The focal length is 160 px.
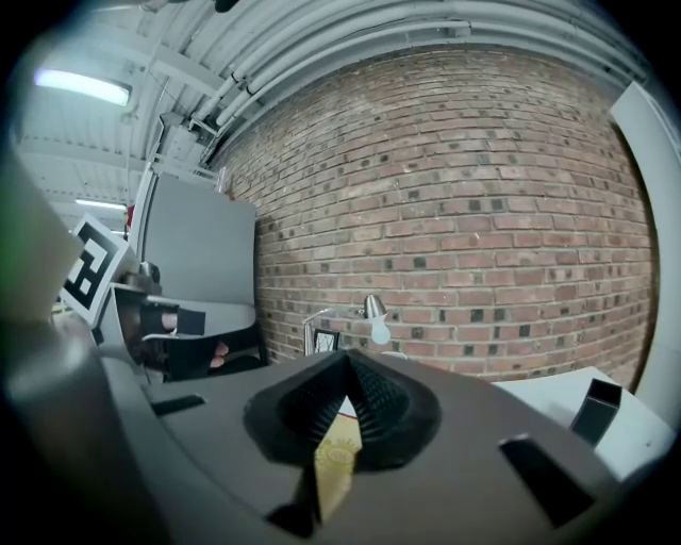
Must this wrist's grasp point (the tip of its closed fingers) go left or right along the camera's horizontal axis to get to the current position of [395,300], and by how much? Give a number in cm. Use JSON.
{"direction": "right", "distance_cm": 17.0}

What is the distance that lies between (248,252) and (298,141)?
67.3 centimetres

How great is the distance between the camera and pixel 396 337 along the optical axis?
0.52m

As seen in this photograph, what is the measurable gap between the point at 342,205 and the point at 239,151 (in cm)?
127.7

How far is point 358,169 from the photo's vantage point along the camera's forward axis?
1.916 feet

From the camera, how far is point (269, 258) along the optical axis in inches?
31.14

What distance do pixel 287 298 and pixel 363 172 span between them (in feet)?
2.10

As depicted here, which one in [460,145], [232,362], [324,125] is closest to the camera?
[460,145]

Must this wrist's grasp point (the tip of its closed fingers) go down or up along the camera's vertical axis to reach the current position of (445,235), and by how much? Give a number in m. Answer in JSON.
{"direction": "up", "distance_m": 0.165}

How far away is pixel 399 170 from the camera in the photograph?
20.24 inches

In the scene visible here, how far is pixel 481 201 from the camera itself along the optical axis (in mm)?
401

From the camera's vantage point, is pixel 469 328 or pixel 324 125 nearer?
pixel 469 328

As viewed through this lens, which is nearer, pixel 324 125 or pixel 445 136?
pixel 445 136

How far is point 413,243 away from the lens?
1.636ft

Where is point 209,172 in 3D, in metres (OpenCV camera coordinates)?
(-1.091, -0.782, 0.927)

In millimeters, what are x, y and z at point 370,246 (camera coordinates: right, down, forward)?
(86, -88, 561)

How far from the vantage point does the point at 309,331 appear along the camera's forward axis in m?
0.43

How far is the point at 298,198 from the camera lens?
2.346ft

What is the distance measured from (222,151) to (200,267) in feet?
5.60

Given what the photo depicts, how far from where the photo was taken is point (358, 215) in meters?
0.58

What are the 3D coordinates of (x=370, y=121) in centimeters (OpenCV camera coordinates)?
(10.7, -66.2, 55.7)

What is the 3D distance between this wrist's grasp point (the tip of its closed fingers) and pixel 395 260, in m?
0.46

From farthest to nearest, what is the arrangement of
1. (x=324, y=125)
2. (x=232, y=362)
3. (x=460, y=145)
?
(x=324, y=125) > (x=232, y=362) > (x=460, y=145)

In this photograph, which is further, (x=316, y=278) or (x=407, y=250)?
(x=316, y=278)

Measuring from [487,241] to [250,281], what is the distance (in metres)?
0.97

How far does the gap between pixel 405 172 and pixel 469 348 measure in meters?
0.63

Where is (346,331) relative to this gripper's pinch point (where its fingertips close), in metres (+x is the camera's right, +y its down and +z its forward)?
(0.006, 0.179, 0.491)
